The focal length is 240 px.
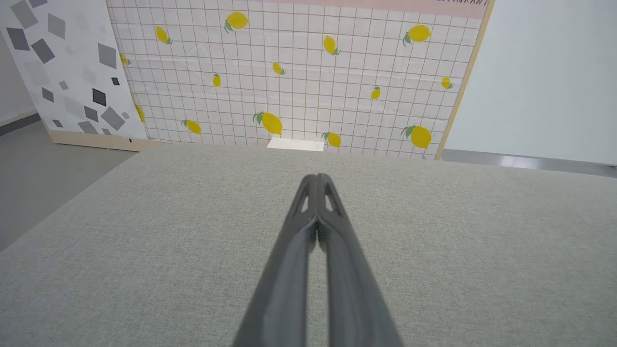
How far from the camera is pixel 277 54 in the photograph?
84.1 centimetres

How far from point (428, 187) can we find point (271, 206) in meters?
0.23

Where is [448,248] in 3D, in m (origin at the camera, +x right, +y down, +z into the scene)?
(0.146, 0.087, 0.242)

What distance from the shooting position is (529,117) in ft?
3.38

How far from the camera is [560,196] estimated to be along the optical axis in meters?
0.34

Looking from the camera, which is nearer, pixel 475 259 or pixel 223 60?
pixel 475 259

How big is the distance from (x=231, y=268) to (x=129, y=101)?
43.03 inches

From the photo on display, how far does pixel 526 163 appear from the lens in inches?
45.12

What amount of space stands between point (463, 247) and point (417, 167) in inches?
6.79

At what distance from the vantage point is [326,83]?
0.88m

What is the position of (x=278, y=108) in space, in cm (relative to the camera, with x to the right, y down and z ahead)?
(-11.4, -22.5, 94.2)

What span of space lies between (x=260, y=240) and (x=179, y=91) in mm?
918

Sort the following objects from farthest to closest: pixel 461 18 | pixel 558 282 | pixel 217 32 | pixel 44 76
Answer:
pixel 44 76 > pixel 217 32 > pixel 461 18 > pixel 558 282

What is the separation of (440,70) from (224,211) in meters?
0.85

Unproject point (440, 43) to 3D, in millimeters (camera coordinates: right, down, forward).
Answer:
(438, -399, 769)

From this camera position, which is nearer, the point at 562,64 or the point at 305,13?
the point at 305,13

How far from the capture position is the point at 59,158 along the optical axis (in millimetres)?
1070

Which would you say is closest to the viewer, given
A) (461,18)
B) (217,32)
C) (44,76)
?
(461,18)

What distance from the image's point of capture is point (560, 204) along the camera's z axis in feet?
1.05

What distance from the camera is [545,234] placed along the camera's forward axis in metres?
0.26

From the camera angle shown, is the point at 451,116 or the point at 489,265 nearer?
the point at 489,265

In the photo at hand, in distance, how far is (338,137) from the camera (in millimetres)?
979

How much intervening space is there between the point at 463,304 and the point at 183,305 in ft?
0.77
